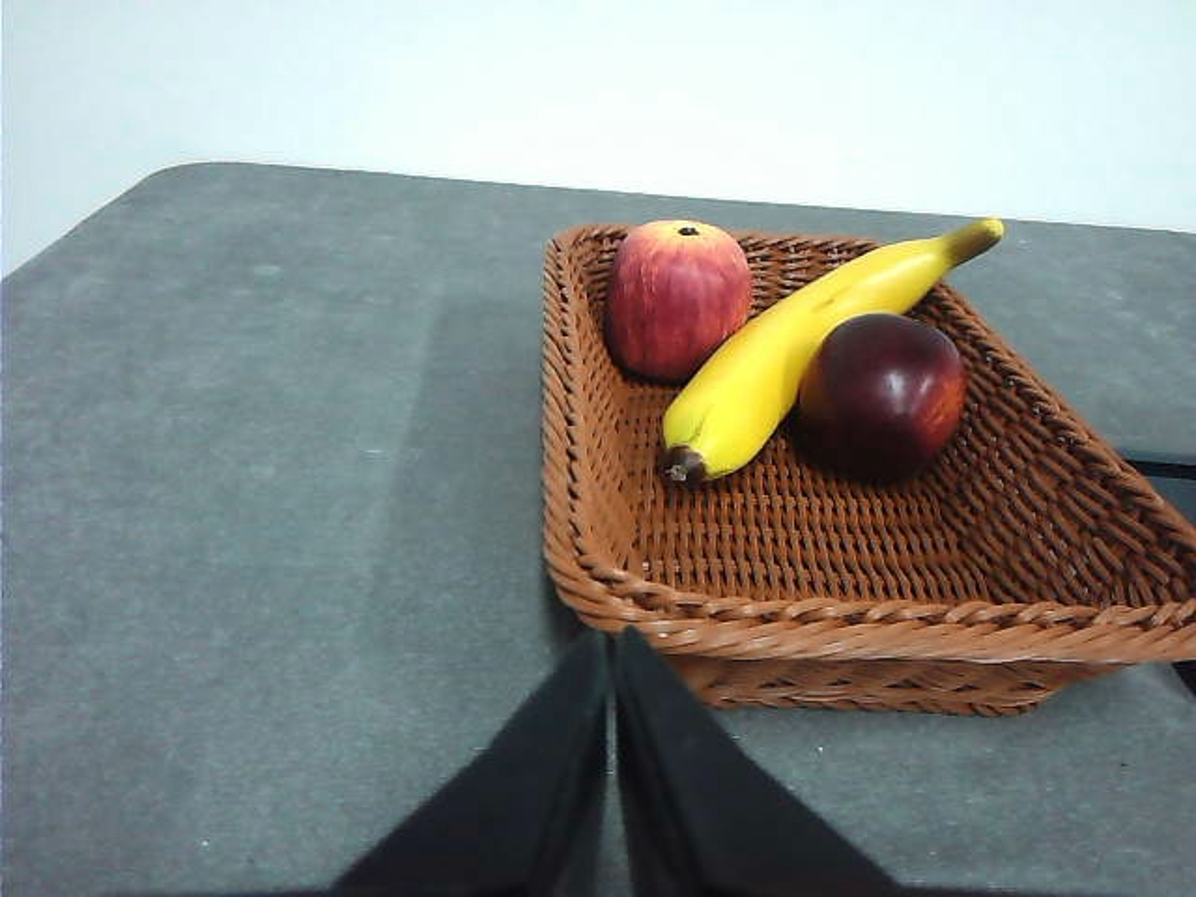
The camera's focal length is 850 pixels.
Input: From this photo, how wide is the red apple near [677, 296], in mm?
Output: Maybe 68 mm.
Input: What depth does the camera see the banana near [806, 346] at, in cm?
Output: 37.1 cm from the camera.
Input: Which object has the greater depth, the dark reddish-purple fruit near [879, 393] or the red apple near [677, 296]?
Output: Probably the red apple.
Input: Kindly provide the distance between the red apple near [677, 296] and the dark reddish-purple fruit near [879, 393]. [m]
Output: Close to 0.102 m.
